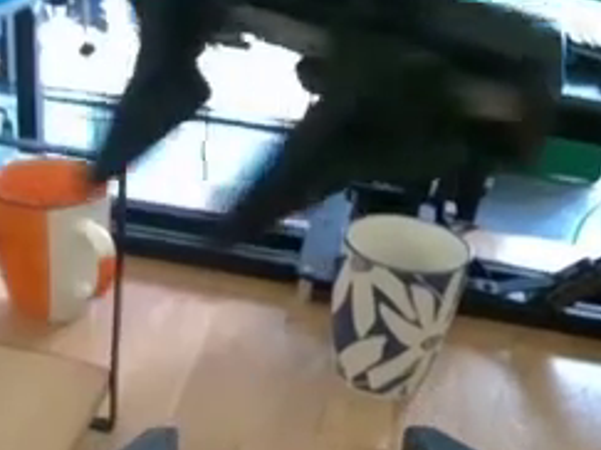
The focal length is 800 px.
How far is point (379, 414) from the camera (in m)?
0.55
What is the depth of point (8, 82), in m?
3.21
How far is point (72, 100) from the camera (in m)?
2.94
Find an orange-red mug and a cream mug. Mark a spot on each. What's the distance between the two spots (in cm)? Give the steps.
Orange-red mug: pixel (43, 236), depth ~ 54.5 cm
Cream mug: pixel (396, 307), depth ~ 51.2 cm
Offset across the image ~ 23.8 cm
Depth offset = 54.5 - 51.2 = 3.3 cm
Total distance = sqrt(offset across the image**2 + depth offset**2) = sqrt(23.8**2 + 3.3**2) = 24.0 cm
